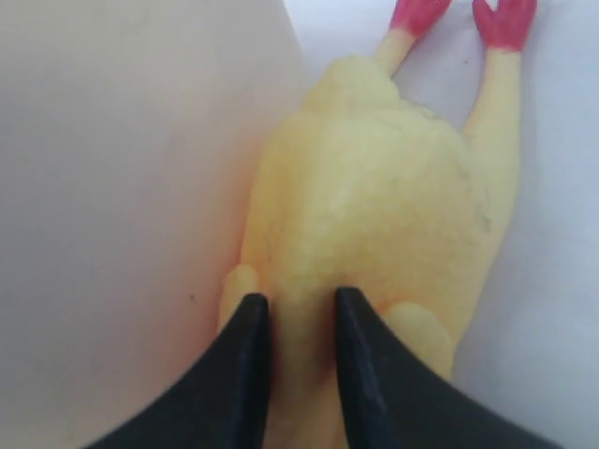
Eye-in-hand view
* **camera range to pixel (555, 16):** 7 in
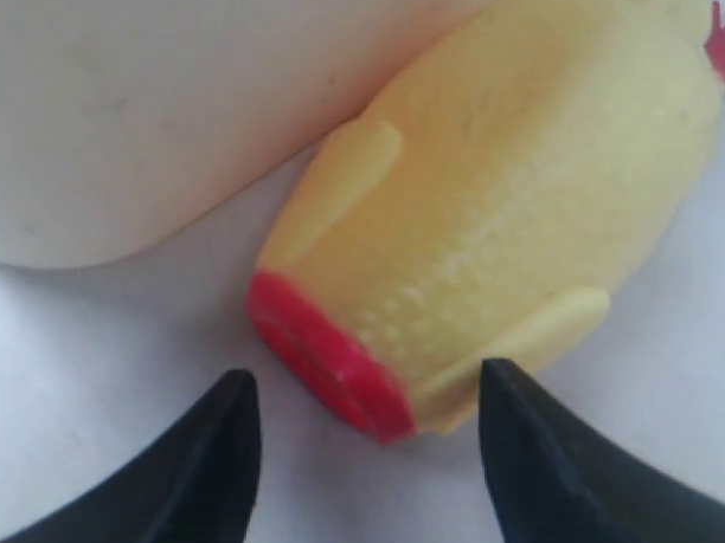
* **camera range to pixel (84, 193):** 5 in
